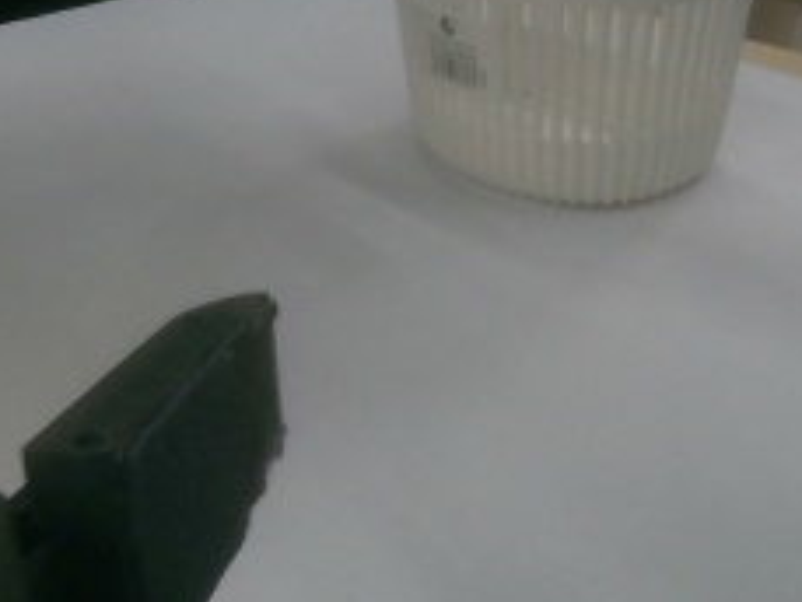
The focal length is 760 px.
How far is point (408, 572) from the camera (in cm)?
18.4
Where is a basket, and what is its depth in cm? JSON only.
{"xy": [576, 19], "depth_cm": 27.1}
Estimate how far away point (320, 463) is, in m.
0.210
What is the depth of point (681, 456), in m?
0.212
